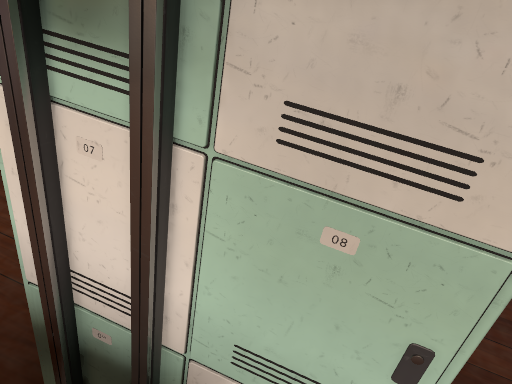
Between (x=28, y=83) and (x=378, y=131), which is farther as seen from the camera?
(x=28, y=83)

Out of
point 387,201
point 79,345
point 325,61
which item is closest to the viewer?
point 325,61

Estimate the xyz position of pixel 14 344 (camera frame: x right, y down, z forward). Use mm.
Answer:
(-610, 385, 1044)

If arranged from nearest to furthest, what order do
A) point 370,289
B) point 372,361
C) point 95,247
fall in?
point 370,289, point 372,361, point 95,247

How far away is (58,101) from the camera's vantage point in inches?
16.33

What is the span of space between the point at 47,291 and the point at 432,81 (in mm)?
497

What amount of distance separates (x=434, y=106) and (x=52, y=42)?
33.2 centimetres

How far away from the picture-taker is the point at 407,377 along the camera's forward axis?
0.403 metres

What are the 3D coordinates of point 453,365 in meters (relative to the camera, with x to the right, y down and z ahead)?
(0.183, 0.161, 0.383)

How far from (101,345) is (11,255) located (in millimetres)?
875

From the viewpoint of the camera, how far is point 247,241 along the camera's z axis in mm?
402

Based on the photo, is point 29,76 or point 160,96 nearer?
point 160,96

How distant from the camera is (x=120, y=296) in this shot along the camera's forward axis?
0.524 m

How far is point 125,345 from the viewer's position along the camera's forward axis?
57.3cm

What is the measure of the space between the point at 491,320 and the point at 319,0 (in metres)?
0.291

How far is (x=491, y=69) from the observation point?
0.260 m

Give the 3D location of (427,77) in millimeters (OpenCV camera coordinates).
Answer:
(114, -76, 276)

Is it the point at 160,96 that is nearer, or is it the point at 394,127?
the point at 394,127

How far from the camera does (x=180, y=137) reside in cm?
37.4

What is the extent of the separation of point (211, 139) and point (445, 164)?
19.1cm

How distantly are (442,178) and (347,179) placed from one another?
0.228 ft

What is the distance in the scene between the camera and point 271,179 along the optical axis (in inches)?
14.17

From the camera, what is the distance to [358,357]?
0.418 m
